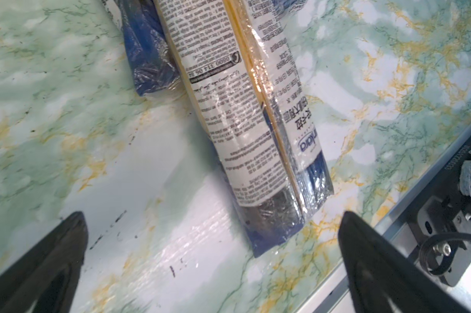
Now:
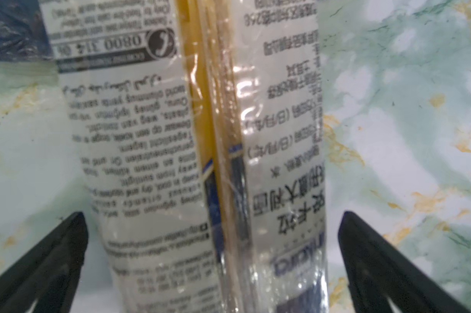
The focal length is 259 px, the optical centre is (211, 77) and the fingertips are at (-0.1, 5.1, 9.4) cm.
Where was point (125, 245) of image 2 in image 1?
[239, 151]
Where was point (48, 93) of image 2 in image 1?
[155, 112]
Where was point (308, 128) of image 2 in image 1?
[294, 79]
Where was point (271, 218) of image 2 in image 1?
[292, 122]
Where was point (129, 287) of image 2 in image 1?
[244, 173]
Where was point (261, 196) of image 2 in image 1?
[286, 113]
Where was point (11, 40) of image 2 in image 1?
[147, 83]
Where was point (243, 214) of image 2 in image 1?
[281, 123]
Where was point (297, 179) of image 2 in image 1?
[297, 103]
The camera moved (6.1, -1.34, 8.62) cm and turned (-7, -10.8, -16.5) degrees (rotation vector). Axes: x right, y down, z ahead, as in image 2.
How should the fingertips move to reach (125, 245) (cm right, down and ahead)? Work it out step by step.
In image 1: (239, 151)
Lens distortion: small
Without the rotation = (239, 151) rotated by (7, 10.8, 16.5) degrees = (270, 132)
Disparity in x = 270 - 125 = 145 px
Pixels from centre = 270 - 211 = 59 px
Depth = (focal length * move right - pixels from centre * move ahead) / disparity = (259 * 6.1 - 59 * 8.62) / 145 = (1579.9 - 508.58) / 145 = 1071.32 / 145 = 7.4 cm
Right of the camera: about -2.5 cm
Down from the camera: about 4.5 cm
From the fingertips = (right, down, depth) - fingertips = (-2.5, 4.5, 7.4) - (-0.1, 5.1, 9.4) = (-2.4, -0.6, -2.0) cm
Between the fingers? maybe
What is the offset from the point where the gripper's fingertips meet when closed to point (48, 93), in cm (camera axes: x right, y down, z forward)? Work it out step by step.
In image 1: (155, 112)
Lens distortion: small
Without the rotation = (155, 112) rotated by (7, 10.8, 16.5) degrees = (201, 70)
Disparity in x = 201 - 48 = 153 px
Pixels from centre = 201 - 211 = -10 px
Depth = (focal length * move right - pixels from centre * move ahead) / disparity = (259 * 6.1 - (-10) * 8.62) / 153 = (1579.9 - (-86.2)) / 153 = 1666.1 / 153 = 10.9 cm
Right of the camera = (x - centre x) * depth / focal length = (48 - 211) * 10.9 / 259 = -6.9 cm
Down from the camera = (y - centre y) * depth / focal length = (93 - 77) * 10.9 / 259 = 0.7 cm
From the fingertips = (right, down, depth) - fingertips = (-6.9, 0.7, 10.9) - (-0.1, 5.1, 9.4) = (-6.8, -4.4, 1.5) cm
Between the fingers? no
